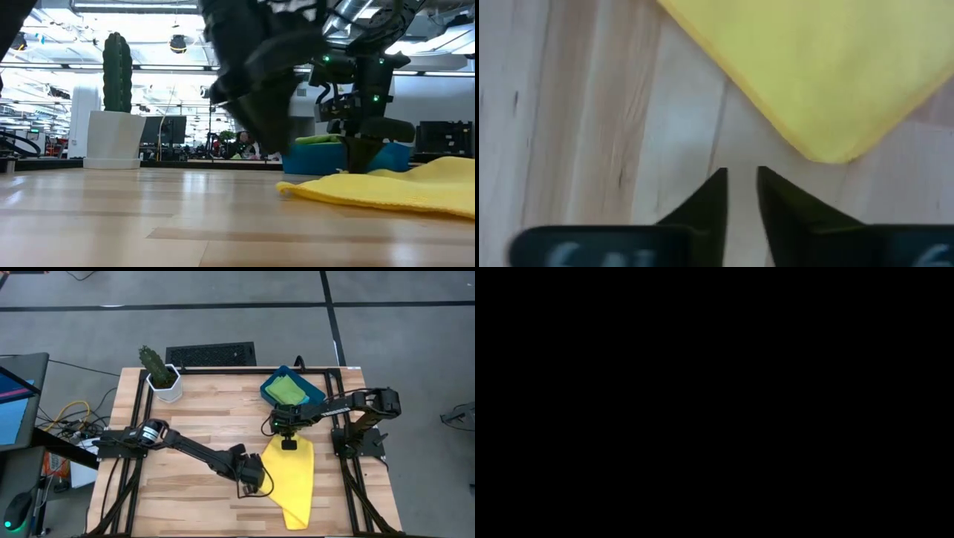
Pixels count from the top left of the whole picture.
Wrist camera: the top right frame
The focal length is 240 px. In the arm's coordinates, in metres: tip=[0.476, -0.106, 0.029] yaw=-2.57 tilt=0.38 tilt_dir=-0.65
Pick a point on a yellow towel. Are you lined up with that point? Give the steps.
Yellow towel: pixel (813, 67)
Where the gripper would land: (743, 170)
Error right in the picture ≈ 0.037 m
Error up in the picture ≈ 0.056 m
Picture right, in the arm's axes = (cos(yaw), sin(yaw)) = (cos(-2.57), sin(-2.57)) = (-0.841, -0.541)
Picture up, in the arm's axes = (-sin(yaw), cos(yaw)) = (0.541, -0.841)
Move = error right · picture right + error up · picture up = 0.037 · (-0.841, -0.541) + 0.056 · (0.541, -0.841) = (-0.001, -0.067) m
Goal = tip + move = (0.476, -0.106) + (-0.001, -0.067) = (0.475, -0.173) m
Length of the move = √((-0.001)² + (-0.067)²) = 0.067 m
Lined up (within 0.02 m)? 0.067 ≥ 0.02, so no
